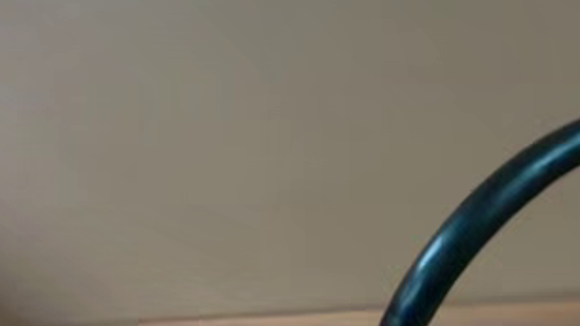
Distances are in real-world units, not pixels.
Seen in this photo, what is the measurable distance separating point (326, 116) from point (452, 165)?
0.118m

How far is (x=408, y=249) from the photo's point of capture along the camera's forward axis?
632 millimetres

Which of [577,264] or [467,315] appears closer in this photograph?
[577,264]

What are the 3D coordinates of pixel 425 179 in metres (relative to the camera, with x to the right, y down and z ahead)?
(0.125, 0.015, 0.553)

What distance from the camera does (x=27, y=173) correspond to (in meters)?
0.757

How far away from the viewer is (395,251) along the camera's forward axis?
0.639 metres

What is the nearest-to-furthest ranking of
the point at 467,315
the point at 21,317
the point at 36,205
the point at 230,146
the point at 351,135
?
the point at 351,135 < the point at 230,146 < the point at 467,315 < the point at 36,205 < the point at 21,317

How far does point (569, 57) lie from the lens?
421mm

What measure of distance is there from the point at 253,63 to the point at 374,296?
33.0 cm

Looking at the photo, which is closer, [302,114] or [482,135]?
[482,135]

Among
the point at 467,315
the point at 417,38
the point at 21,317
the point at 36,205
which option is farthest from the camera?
the point at 21,317

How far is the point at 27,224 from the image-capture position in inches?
33.36

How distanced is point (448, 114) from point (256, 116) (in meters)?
0.175

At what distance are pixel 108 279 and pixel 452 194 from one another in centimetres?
53.6

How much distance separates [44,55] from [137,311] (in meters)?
0.455

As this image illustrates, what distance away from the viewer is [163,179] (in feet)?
2.236

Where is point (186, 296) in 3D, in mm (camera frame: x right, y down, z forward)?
(-136, 181, 852)

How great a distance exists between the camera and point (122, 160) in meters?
0.680

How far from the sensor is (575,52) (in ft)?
1.365

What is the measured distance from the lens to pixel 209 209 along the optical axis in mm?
696

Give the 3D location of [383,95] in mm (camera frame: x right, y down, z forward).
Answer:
(78, -55, 502)

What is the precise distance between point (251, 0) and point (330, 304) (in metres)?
0.411
